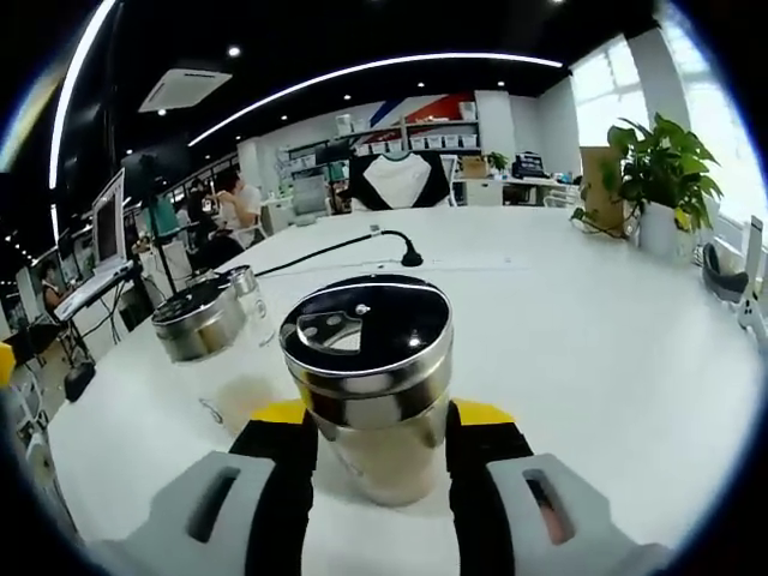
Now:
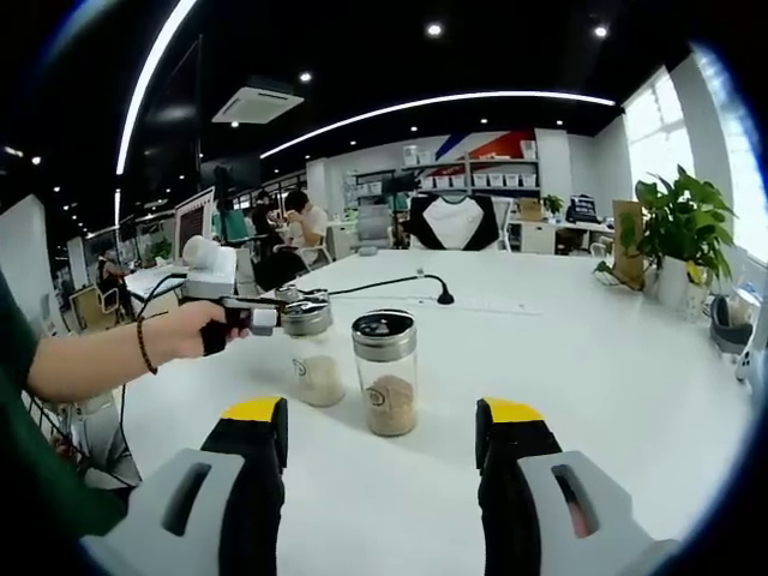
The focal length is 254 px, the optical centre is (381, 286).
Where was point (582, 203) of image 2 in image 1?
[528, 159]
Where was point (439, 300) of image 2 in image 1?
[404, 262]
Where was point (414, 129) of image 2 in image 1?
[347, 97]
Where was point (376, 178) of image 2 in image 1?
[309, 151]
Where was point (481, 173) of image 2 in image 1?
[419, 136]
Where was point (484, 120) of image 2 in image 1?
[421, 84]
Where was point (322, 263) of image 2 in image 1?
[258, 242]
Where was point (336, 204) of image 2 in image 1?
[270, 182]
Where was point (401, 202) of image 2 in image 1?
[337, 171]
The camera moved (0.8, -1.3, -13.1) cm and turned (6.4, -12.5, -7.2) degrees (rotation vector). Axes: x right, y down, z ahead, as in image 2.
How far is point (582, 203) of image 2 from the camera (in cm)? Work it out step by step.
Same point in image 1: (528, 159)
Lens distortion: too large to triangulate
Depth ≈ 219.5 cm
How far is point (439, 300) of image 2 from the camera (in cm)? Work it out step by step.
Same point in image 1: (404, 262)
Lens distortion: small
With the camera's turn undone = (404, 262) rotated by (-6.4, 12.5, 7.2) degrees = (463, 297)
Parallax in x = 463 - 439 = 24 px
Pixels from centre = 463 - 381 = 82 px
Depth = (focal length * move right - pixels from centre * move ahead) / parallax = (254 * 0.8 - 82 * (-13.1)) / 24 = (203.2 - (-1074.2)) / 24 = 1277.4 / 24 = 53.2 cm
